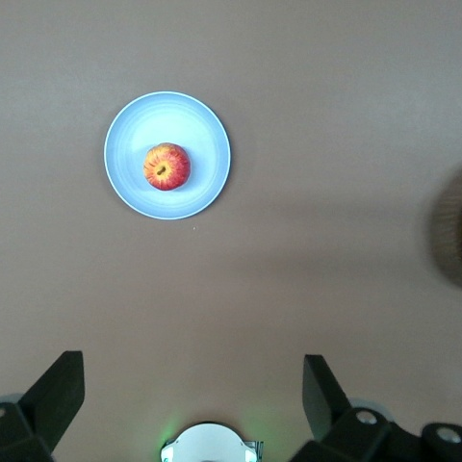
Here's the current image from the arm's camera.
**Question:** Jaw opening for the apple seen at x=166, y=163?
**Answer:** Around 6.9 centimeters.

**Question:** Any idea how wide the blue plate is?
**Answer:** Around 20.0 centimeters.

